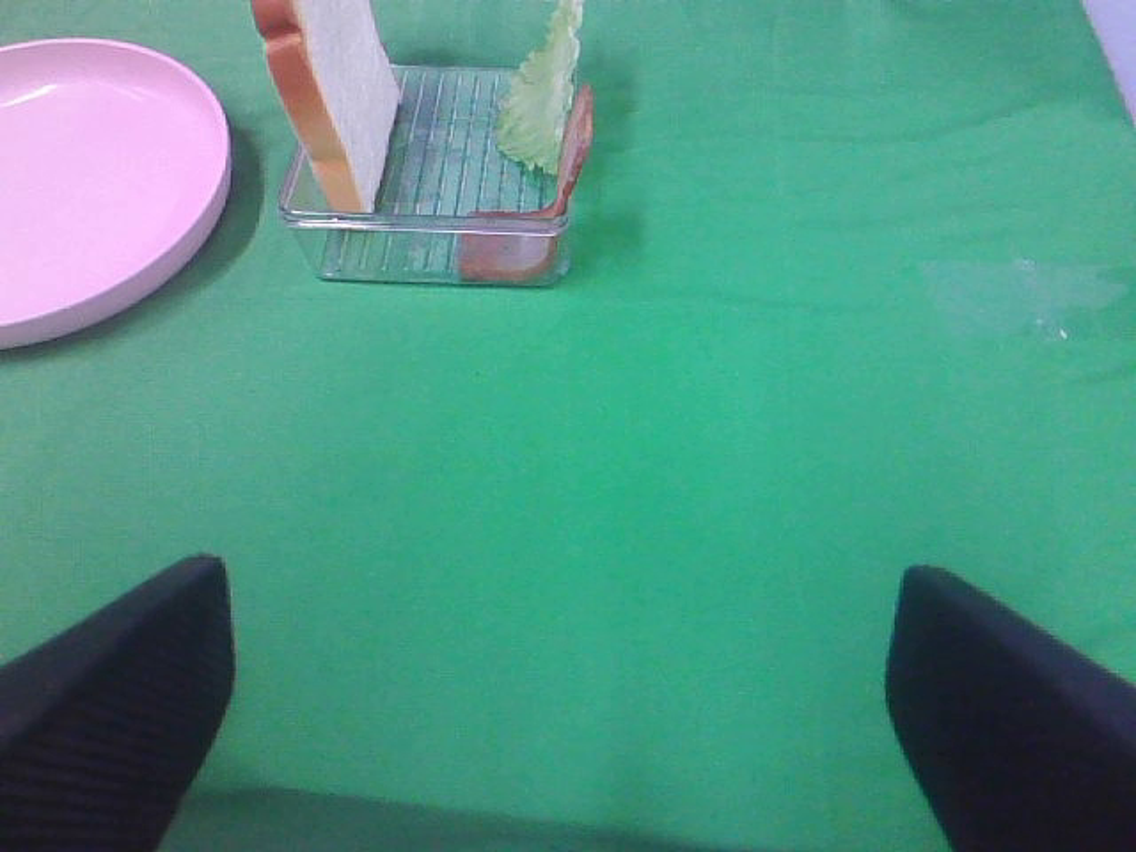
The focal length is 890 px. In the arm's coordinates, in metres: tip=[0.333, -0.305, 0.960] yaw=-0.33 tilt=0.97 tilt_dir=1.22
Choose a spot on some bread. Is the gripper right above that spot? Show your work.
Bread: pixel (329, 63)
Going straight down, the gripper lands: below the picture
Offset right in the picture ≈ -0.097 m
Offset up in the picture ≈ 0.308 m
Picture right, in the arm's axes = (cos(yaw), sin(yaw)) = (cos(-0.33), sin(-0.33)) = (0.946, -0.324)
Picture up, in the arm's axes = (-sin(yaw), cos(yaw)) = (0.324, 0.946)
Move = offset right · picture right + offset up · picture up = -0.097 · (0.946, -0.324) + 0.308 · (0.324, 0.946) = (0.008, 0.323) m
Target = tip + move = (0.333, -0.305) + (0.008, 0.323) = (0.341, 0.018) m
Distance to move = √(0.008² + 0.323²) = 0.323 m
Lined up (within 0.02 m)? 0.323 ≥ 0.02, so no
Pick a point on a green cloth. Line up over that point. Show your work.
Green cloth: pixel (570, 542)
Going straight down, the gripper lands: below the picture
Offset right in the picture ≈ 0.012 m
Offset up in the picture ≈ 0.113 m
Picture right, in the arm's axes = (cos(yaw), sin(yaw)) = (cos(-0.33), sin(-0.33)) = (0.946, -0.324)
Picture up, in the arm's axes = (-sin(yaw), cos(yaw)) = (0.324, 0.946)
Move = offset right · picture right + offset up · picture up = 0.012 · (0.946, -0.324) + 0.113 · (0.324, 0.946) = (0.048, 0.103) m
Target = tip + move = (0.333, -0.305) + (0.048, 0.103) = (0.381, -0.202) m
Distance to move = √(0.048² + 0.103²) = 0.114 m
Lined up already (within 0.02 m)? 0.114 ≥ 0.02, so no
